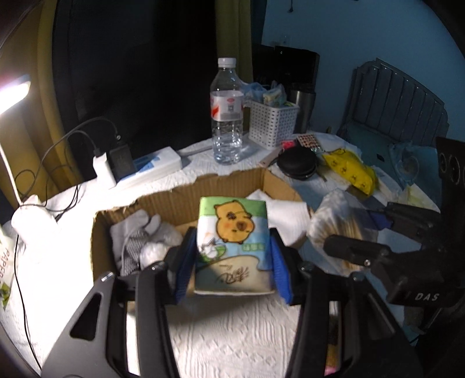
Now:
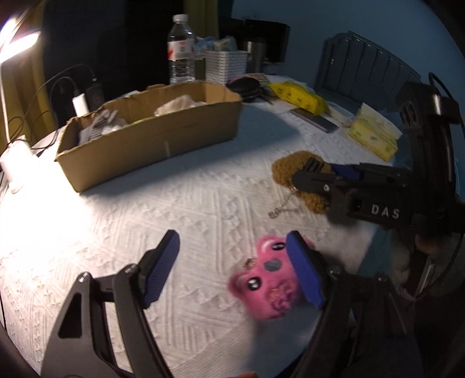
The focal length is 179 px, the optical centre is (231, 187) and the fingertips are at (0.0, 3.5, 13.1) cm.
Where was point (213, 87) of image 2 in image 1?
[274, 180]
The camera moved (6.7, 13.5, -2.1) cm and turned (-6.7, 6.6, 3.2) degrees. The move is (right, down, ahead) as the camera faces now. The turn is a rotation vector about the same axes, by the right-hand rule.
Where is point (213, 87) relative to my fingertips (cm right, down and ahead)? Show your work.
Same point in image 1: (274, 180)
Lens distortion: too large to triangulate
Estimated depth ≈ 28.1 cm
Right of the camera ≈ -3.1 cm
Down from the camera ≈ -17.7 cm
From the fingertips = (right, down, depth) − fingertips = (-3.1, -17.7, 28.1) − (0.0, 3.5, 13.1) = (-3.1, -21.2, 15.0) cm
Would closing now pinch that exact spot? no
